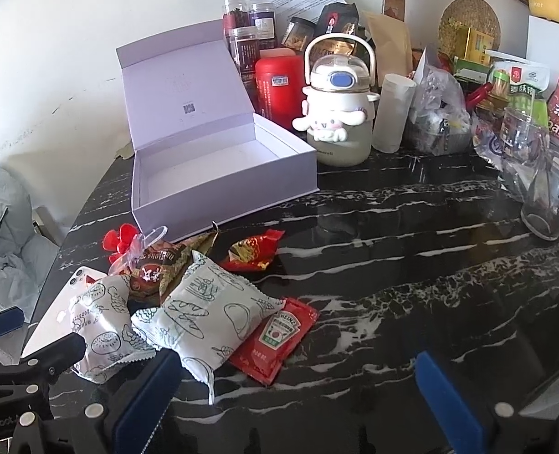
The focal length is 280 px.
[INFO] estimated 3D distance, the point at (452, 190) to the point at (433, 428): 13.0 inches
[INFO] the point at (433, 428) depth from viewpoint: 5.2 inches
[INFO] distance camera to the point at (376, 364): 7.1 inches
[INFO] range offset the point at (96, 217) behind the point at (373, 336): 7.6 inches
[INFO] the point at (452, 190) observed depth: 13.9 inches
